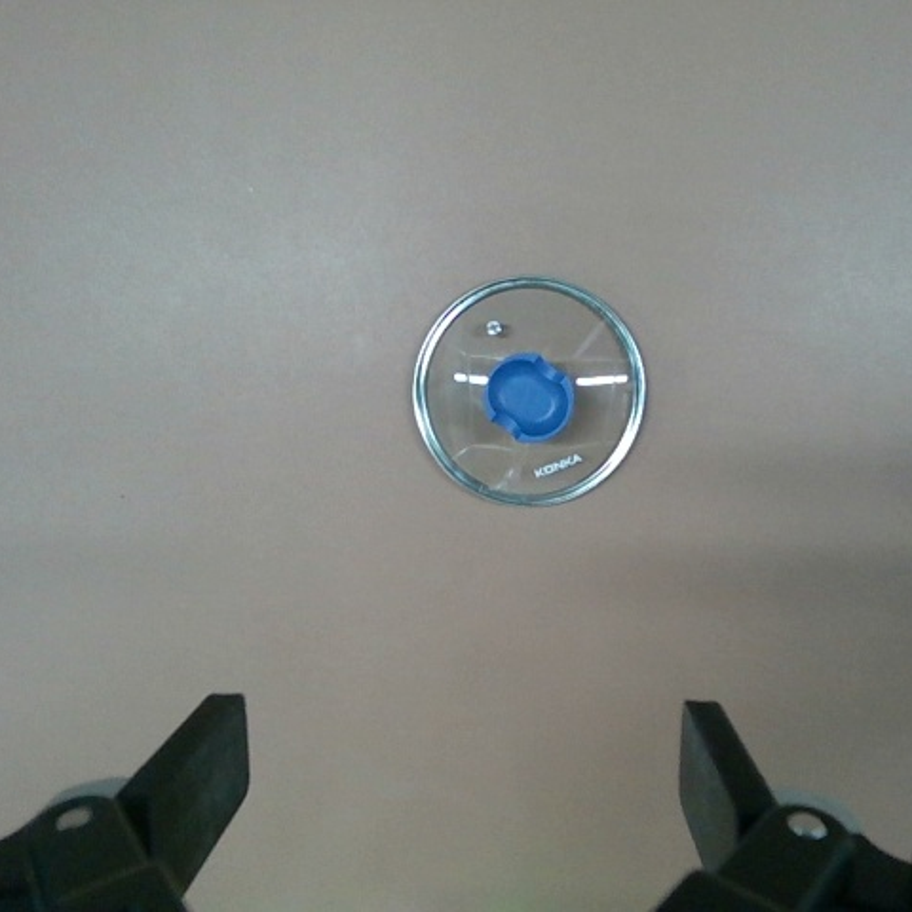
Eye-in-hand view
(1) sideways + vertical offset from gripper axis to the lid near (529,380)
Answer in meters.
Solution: 0.022 meters to the right and 0.089 meters up
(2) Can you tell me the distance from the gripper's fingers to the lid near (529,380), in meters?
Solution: 0.363 meters
